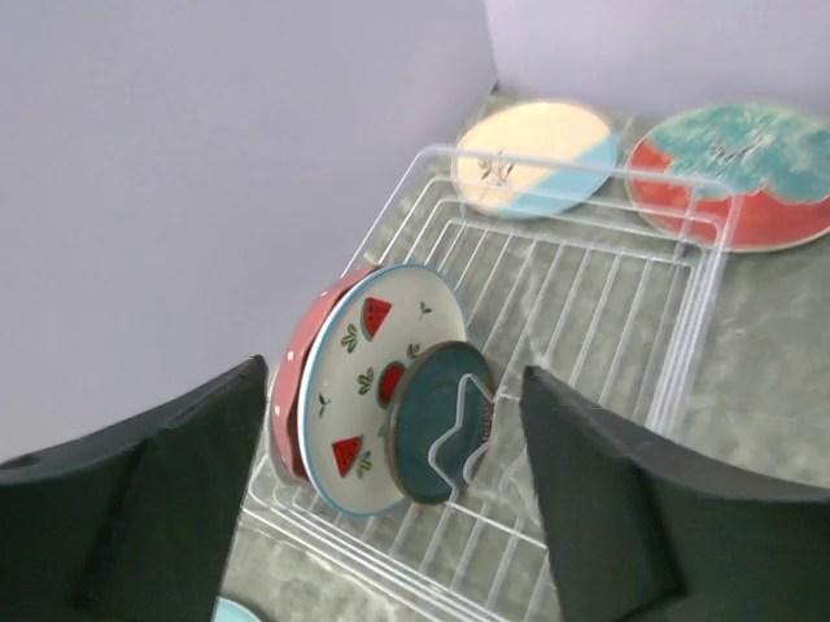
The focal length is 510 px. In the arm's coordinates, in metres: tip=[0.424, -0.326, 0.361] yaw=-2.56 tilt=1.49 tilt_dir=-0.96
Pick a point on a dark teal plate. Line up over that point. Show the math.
Dark teal plate: pixel (422, 407)
Spot straight below the gripper: (522, 562)
Error right in the image: about -0.057 m
Error up in the image: about 0.100 m
Image right, in the arm's axes = (cos(yaw), sin(yaw)) = (cos(-2.56), sin(-2.56)) = (-0.836, -0.549)
Image up, in the arm's axes = (-sin(yaw), cos(yaw)) = (0.549, -0.836)
Move = error right * image right + error up * image up = -0.057 * (-0.836, -0.549) + 0.100 * (0.549, -0.836) = (0.103, -0.052) m
Goal = tip + move = (0.424, -0.326) + (0.103, -0.052) = (0.527, -0.378) m
Distance to move = sqrt(0.103^2 + (-0.052)^2) = 0.115 m
Lined up to begin with (within 0.02 m)? 0.115 >= 0.02, so no
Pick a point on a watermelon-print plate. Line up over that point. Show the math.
Watermelon-print plate: pixel (402, 310)
Spot straight below the gripper: (522, 562)
Error right in the image: about -0.064 m
Error up in the image: about 0.170 m
Image right, in the arm's axes = (cos(yaw), sin(yaw)) = (cos(-2.56), sin(-2.56)) = (-0.836, -0.549)
Image up, in the arm's axes = (-sin(yaw), cos(yaw)) = (0.549, -0.836)
Move = error right * image right + error up * image up = -0.064 * (-0.836, -0.549) + 0.170 * (0.549, -0.836) = (0.147, -0.107) m
Goal = tip + move = (0.424, -0.326) + (0.147, -0.107) = (0.571, -0.433) m
Distance to move = sqrt(0.147^2 + (-0.107)^2) = 0.182 m
Lined up to begin with (within 0.02 m)? 0.182 >= 0.02, so no
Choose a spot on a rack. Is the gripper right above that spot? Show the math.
Rack: pixel (584, 292)
Spot straight below the gripper: (522, 562)
Error right in the image: about 0.093 m
Error up in the image: about 0.257 m
Image right, in the arm's axes = (cos(yaw), sin(yaw)) = (cos(-2.56), sin(-2.56)) = (-0.836, -0.549)
Image up, in the arm's axes = (-sin(yaw), cos(yaw)) = (0.549, -0.836)
Move = error right * image right + error up * image up = 0.093 * (-0.836, -0.549) + 0.257 * (0.549, -0.836) = (0.063, -0.266) m
Goal = tip + move = (0.424, -0.326) + (0.063, -0.266) = (0.487, -0.592) m
Distance to move = sqrt(0.063^2 + (-0.266)^2) = 0.273 m
Lined up (within 0.02 m)? 0.273 >= 0.02, so no
